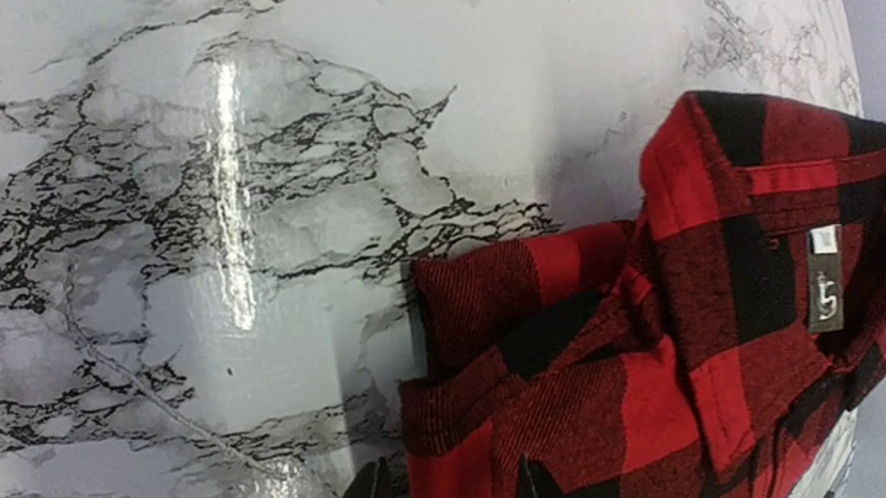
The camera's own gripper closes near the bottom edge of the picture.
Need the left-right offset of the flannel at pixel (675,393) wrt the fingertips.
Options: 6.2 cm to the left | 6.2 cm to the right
6.2 cm to the right
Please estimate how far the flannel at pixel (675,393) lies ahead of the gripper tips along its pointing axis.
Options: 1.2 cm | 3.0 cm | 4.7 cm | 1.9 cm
3.0 cm
